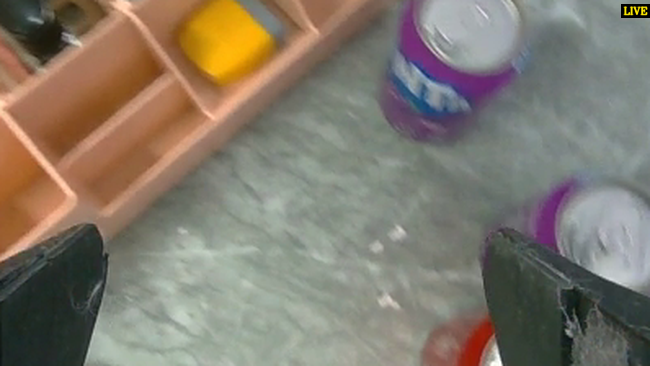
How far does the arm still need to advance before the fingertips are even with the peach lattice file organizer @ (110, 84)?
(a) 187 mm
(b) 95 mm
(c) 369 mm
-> (a)
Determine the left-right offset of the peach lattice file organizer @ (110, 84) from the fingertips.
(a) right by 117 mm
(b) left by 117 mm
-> (b)
